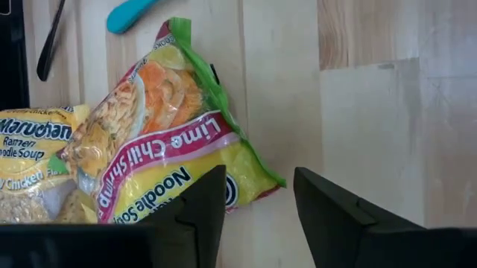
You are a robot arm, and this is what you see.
Prompt: how much do we shift the wrist sideways to center the fingers on the Lime Chili Shrimp ramen packet @ column 159, row 133
Reply in plain English.
Response: 54 mm left, roughly.

Prompt: How far must the fingertips go to be at the teal spoon @ column 127, row 13? Reply in plain English.
Response: About 166 mm from the teal spoon @ column 127, row 13.

Prompt: Would a 40 mm advance of the TCP along its approach vector fall short of the Lime Chili Shrimp ramen packet @ column 159, row 133? True or false?
Response: False

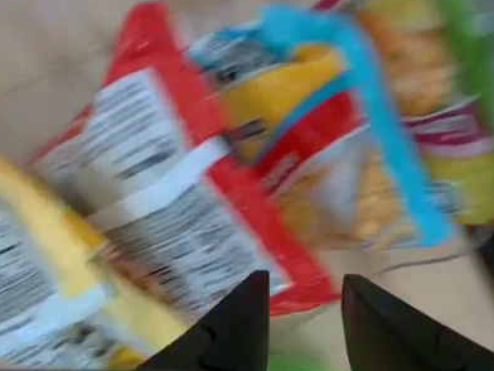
Prompt: how much do we shift the wrist sideways to center the fingers on the packet @ column 8, row 254
Reply in plain English.
Response: 93 mm left, roughly.

